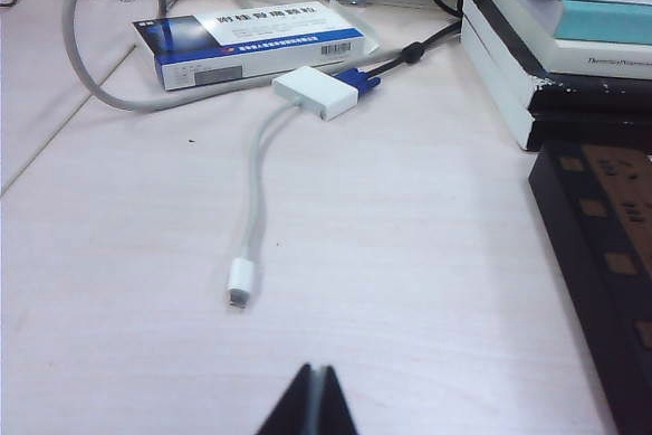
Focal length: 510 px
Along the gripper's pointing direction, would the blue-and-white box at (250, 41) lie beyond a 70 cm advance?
No
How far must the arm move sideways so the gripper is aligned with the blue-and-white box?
9.6 cm left
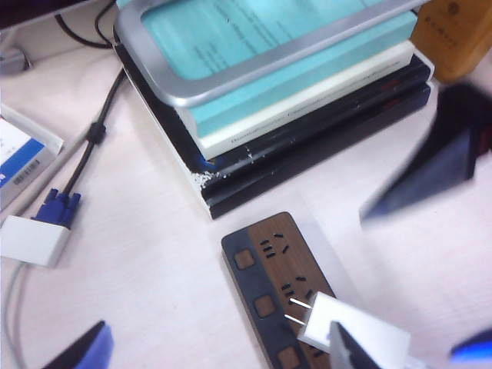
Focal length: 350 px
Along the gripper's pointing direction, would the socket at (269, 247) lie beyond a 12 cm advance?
Yes
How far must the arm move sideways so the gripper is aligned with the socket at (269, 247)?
2.2 cm right
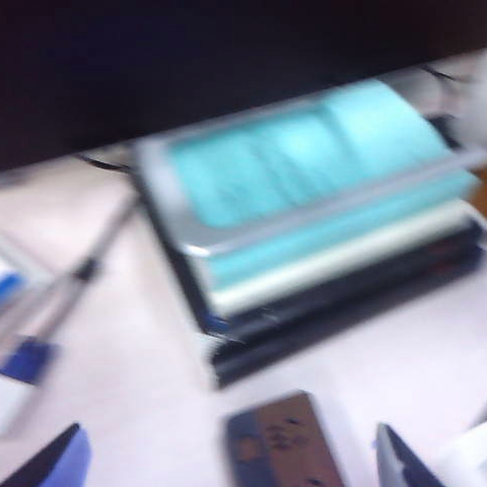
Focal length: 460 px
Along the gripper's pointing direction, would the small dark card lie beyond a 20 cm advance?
No
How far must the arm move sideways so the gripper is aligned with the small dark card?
1.3 cm right
